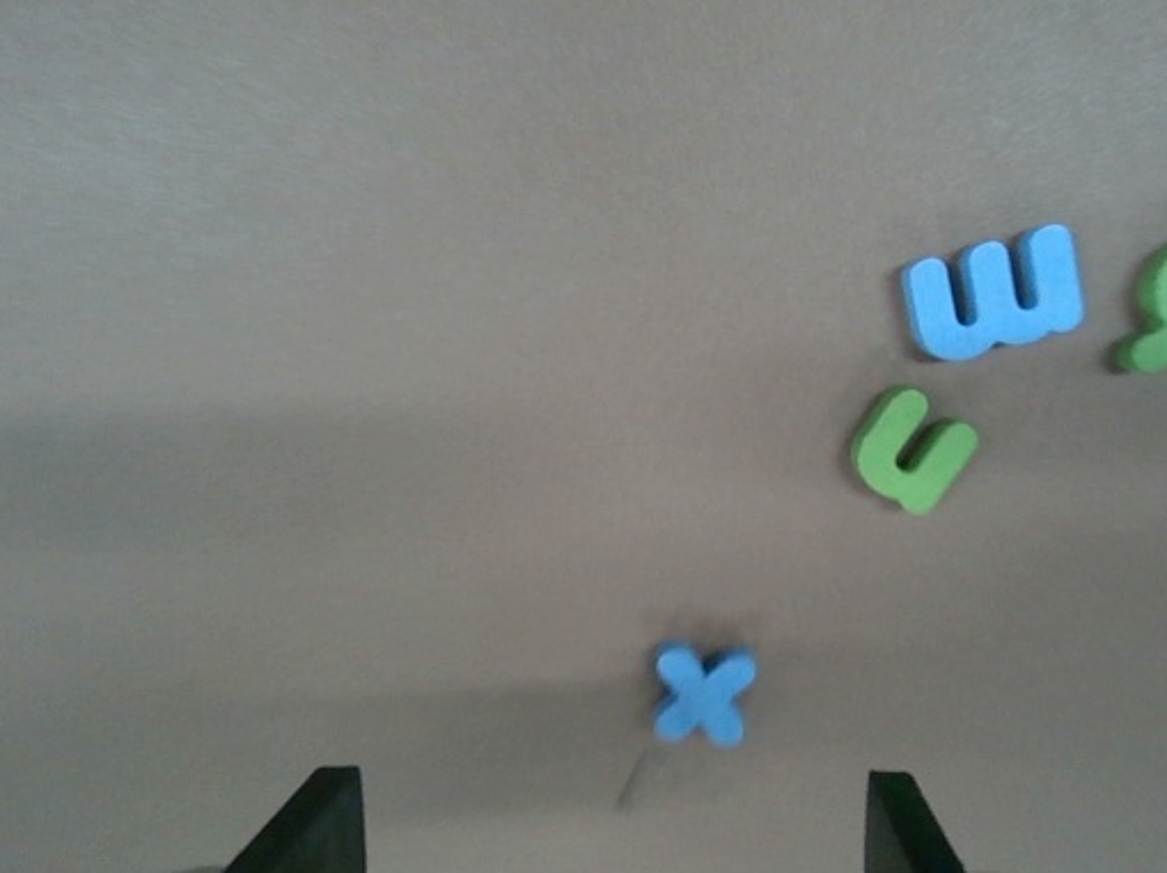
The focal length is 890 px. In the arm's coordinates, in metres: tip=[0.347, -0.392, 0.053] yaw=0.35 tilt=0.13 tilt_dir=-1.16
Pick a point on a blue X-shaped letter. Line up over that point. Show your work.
Blue X-shaped letter: at (700, 695)
Spot straight below the gripper: (627, 679)
Error right in the image ≈ 0.019 m
Error up in the image ≈ -0.001 m
Image right, in the arm's axes = (cos(yaw), sin(yaw)) = (cos(0.35), sin(0.35)) = (0.939, 0.343)
Image up, in the arm's axes = (-sin(yaw), cos(yaw)) = (-0.343, 0.939)
Move = error right * image right + error up * image up = 0.019 * (0.939, 0.343) + (-0.001) * (-0.343, 0.939) = (0.018, 0.006) m
New position = tip + move = (0.347, -0.392) + (0.018, 0.006) = (0.365, -0.386) m
Length of the move = sqrt(0.018^2 + 0.006^2) = 0.019 m
Lined up before moving (within 0.02 m)? 0.019 < 0.02, so yes
